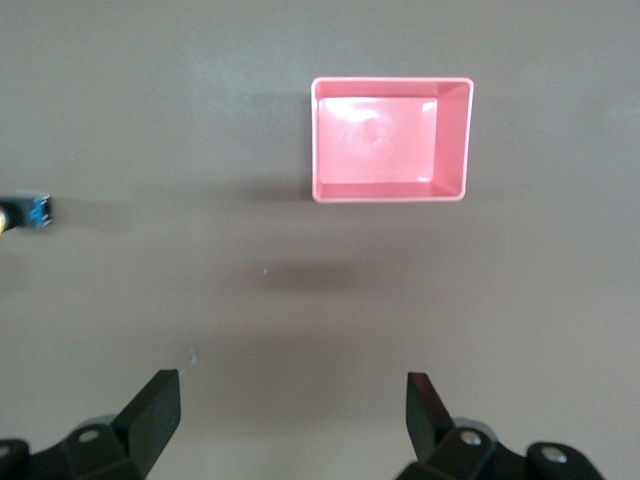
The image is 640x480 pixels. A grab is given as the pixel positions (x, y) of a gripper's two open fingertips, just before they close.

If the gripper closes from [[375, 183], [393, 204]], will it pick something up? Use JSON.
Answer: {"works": false, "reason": "off_balance"}

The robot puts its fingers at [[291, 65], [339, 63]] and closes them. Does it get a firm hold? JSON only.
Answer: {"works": false, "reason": "misses"}

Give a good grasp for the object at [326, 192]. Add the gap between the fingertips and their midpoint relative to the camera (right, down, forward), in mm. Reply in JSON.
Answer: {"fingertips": [[408, 113], [413, 58]], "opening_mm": 49, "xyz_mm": [84, -148, 368]}

